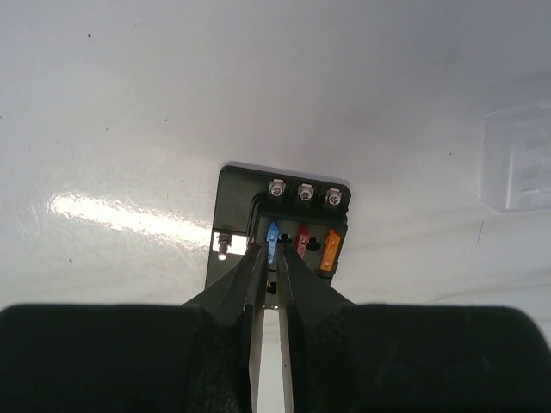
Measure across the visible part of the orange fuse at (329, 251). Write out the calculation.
Actual span: about 2.2 cm
Endpoints: (323, 270), (336, 231)
Apparent span = sqrt((336 - 323)^2 + (270 - 231)^2) = 41 px
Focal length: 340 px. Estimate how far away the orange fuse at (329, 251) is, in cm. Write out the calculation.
Depth = focal length * actual span / apparent span = 340 * 2.2 / 41 = 18.2 cm
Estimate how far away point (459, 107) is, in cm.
16.7
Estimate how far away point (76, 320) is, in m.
0.032
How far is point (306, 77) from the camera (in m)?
0.159
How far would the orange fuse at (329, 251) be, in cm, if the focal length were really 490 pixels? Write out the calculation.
Depth = focal length * actual span / apparent span = 490 * 2.2 / 41 = 26.3 cm
